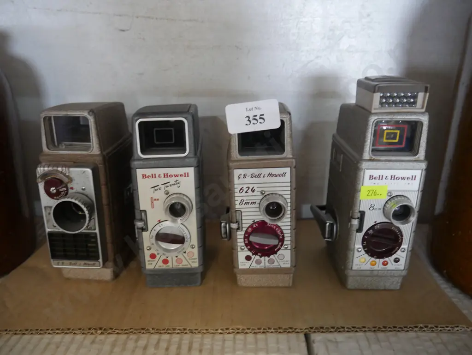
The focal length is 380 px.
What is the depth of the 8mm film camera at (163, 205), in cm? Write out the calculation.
Edges: (163, 105), (173, 286)
Real size ≈ 15.9 cm
Size in pixels = √((173 − 163)² + (286 − 105)²) = 181 px
Depth = focal length × real size / size in pixels = 380 × 15.9 / 181 = 33.4 cm
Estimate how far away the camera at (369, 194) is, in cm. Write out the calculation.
Edges: (390, 75), (351, 289)
Real size ≈ 18.5 cm
Size in pixels = √((390 − 351)² + (289 − 75)²) = 218 px
Depth = focal length × real size / size in pixels = 380 × 18.5 / 218 = 32.2 cm
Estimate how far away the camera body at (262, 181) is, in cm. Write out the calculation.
Edges: (258, 101), (258, 286)
Real size ≈ 16.2 cm
Size in pixels = 286 − 101 = 185 px
Depth = focal length × real size / size in pixels = 380 × 16.2 / 185 = 33.3 cm
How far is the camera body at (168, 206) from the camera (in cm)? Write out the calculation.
Edges: (163, 104), (172, 286)
Real size ≈ 15.9 cm
Size in pixels = √((172 − 163)² + (286 − 104)²) = 182 px
Depth = focal length × real size / size in pixels = 380 × 15.9 / 182 = 33.2 cm
